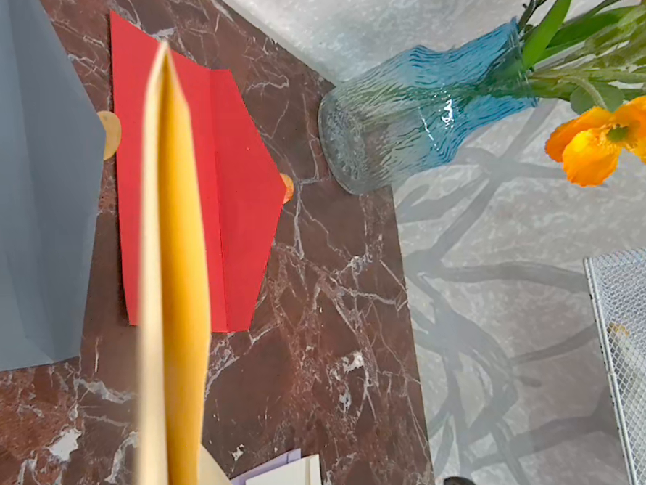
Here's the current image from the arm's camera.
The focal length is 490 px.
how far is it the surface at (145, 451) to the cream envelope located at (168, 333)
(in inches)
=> 0.7 inches
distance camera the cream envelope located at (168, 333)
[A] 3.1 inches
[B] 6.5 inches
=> [A]
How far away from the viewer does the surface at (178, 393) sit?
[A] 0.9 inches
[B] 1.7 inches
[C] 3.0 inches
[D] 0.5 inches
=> [C]
